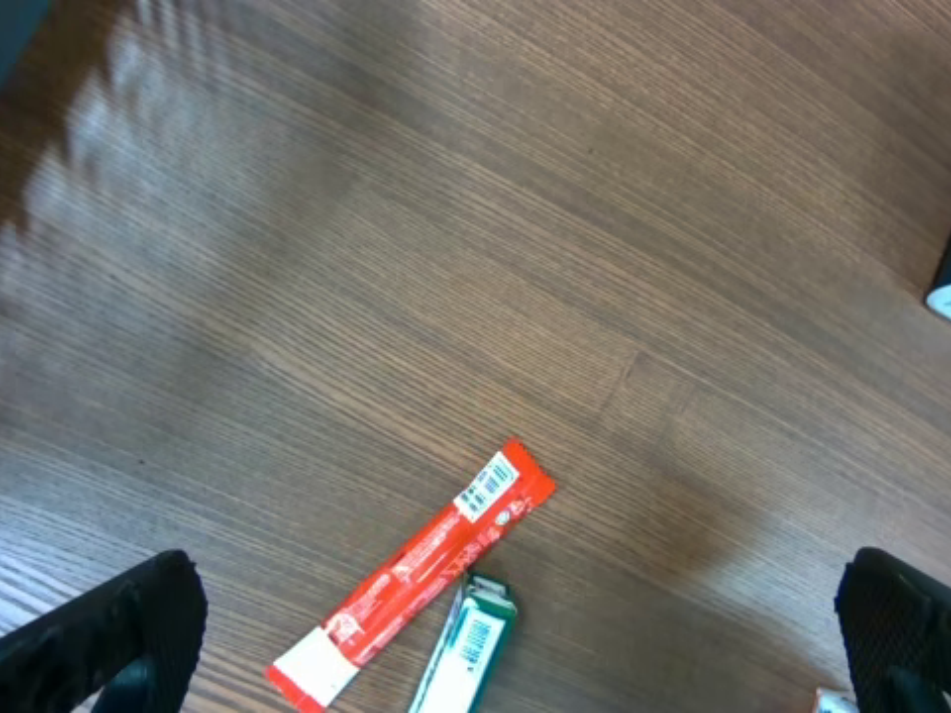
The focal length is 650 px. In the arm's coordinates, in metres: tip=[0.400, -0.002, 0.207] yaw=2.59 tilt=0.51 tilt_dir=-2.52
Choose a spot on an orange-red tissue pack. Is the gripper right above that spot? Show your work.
Orange-red tissue pack: pixel (314, 670)
Spot straight below the gripper: (423, 433)
Error right in the picture ≈ -0.049 m
Error up in the picture ≈ -0.110 m
Picture right, in the arm's axes = (cos(yaw), sin(yaw)) = (cos(2.59), sin(2.59)) = (-0.852, 0.524)
Picture up, in the arm's axes = (-sin(yaw), cos(yaw)) = (-0.524, -0.852)
Move = error right · picture right + error up · picture up = -0.049 · (-0.852, 0.524) + (-0.110) · (-0.524, -0.852) = (0.099, 0.068) m
Goal = tip + move = (0.400, -0.002) + (0.099, 0.068) = (0.499, 0.066) m
Distance to move = √(0.099² + 0.068²) = 0.120 m
Lined up (within 0.02 m)? 0.120 ≥ 0.02, so no
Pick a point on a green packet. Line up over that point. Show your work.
Green packet: pixel (480, 616)
Spot straight below the gripper: (423, 433)
Error right in the picture ≈ 0.024 m
Error up in the picture ≈ -0.077 m
Picture right, in the arm's axes = (cos(yaw), sin(yaw)) = (cos(2.59), sin(2.59)) = (-0.852, 0.524)
Picture up, in the arm's axes = (-sin(yaw), cos(yaw)) = (-0.524, -0.852)
Move = error right · picture right + error up · picture up = 0.024 · (-0.852, 0.524) + (-0.077) · (-0.524, -0.852) = (0.020, 0.078) m
Goal = tip + move = (0.400, -0.002) + (0.020, 0.078) = (0.420, 0.076) m
Distance to move = √(0.020² + 0.078²) = 0.081 m
Lined up already (within 0.02 m)? 0.081 ≥ 0.02, so no
